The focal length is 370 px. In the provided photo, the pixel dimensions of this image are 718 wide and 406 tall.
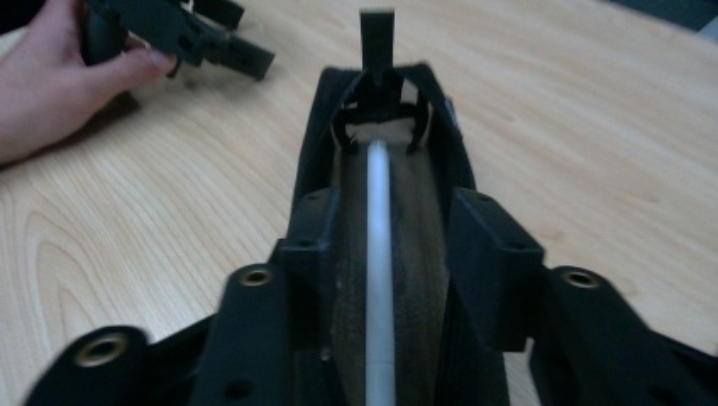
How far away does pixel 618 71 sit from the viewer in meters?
0.284

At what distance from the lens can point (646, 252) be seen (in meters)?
0.197

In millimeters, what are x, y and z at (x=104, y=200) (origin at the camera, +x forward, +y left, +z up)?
(236, 164, 1)

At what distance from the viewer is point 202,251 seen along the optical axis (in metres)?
0.211

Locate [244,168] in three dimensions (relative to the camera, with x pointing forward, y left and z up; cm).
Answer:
(24.6, 7.6, 2.3)

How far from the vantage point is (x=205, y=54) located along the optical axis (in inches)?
9.68

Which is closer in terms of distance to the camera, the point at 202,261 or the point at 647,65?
the point at 202,261

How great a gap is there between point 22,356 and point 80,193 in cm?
10.2

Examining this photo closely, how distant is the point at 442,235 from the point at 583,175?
0.102 metres

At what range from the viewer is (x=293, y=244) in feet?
0.247

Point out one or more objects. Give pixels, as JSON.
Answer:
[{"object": "white rod", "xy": [378, 254]}]

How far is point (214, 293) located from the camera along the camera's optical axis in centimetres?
19.6

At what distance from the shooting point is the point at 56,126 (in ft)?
0.795

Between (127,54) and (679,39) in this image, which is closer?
(127,54)

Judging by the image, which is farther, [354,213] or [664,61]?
[664,61]

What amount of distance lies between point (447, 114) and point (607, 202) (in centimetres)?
12.7

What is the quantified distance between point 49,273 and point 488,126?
287 millimetres

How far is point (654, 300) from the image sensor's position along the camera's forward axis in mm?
182
